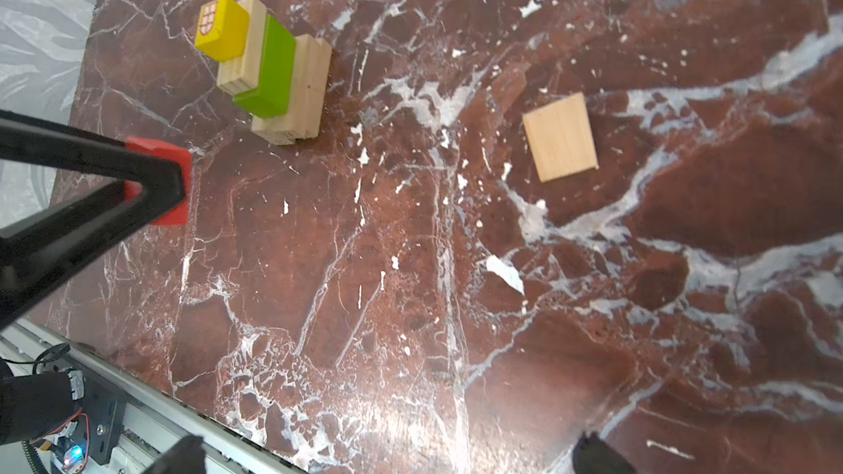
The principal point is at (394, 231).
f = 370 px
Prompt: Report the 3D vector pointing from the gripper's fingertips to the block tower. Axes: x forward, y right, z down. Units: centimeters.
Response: 18.7, -8.4, -17.5

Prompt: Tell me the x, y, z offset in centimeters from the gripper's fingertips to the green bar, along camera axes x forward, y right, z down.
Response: 18.7, -9.0, -14.9

